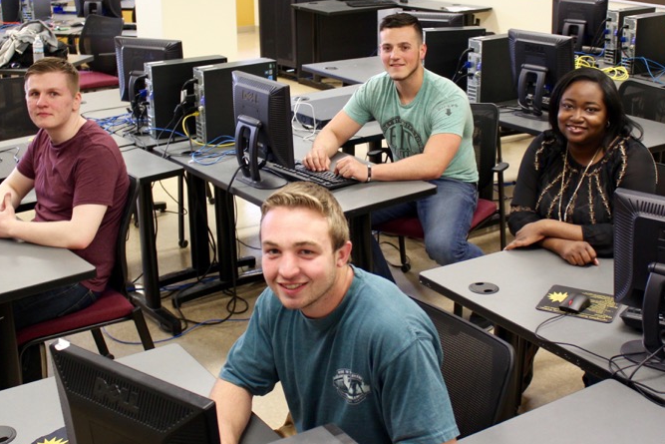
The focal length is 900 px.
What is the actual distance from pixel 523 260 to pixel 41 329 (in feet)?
5.09

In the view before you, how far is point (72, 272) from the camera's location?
2722 mm

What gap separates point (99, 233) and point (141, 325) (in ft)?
1.20

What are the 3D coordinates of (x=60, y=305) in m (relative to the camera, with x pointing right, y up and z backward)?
(-0.89, -0.27, -2.96)

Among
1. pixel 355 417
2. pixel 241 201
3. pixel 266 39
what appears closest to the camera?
pixel 355 417

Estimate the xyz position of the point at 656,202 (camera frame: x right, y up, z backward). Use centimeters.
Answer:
(76, 5, -212)

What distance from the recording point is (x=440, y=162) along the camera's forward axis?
142 inches

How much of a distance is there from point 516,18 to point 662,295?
612 cm

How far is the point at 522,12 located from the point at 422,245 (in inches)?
149

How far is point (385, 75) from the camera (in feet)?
12.8

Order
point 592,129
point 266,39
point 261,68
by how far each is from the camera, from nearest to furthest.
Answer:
point 592,129 < point 261,68 < point 266,39

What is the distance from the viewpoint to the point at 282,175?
361 cm

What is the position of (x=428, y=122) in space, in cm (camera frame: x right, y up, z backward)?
(40, 42, -378)

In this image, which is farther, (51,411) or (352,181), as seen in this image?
(352,181)

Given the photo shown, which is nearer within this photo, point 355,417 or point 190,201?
point 355,417

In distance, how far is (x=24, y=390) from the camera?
2.12 metres

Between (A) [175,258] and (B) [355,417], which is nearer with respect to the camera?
(B) [355,417]

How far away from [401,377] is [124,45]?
3.25 meters

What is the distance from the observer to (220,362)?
11.9 feet

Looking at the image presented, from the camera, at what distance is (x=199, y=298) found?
4.22 meters

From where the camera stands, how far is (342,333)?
5.93ft

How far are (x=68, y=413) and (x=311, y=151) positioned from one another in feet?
7.37

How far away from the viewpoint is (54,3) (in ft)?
29.2
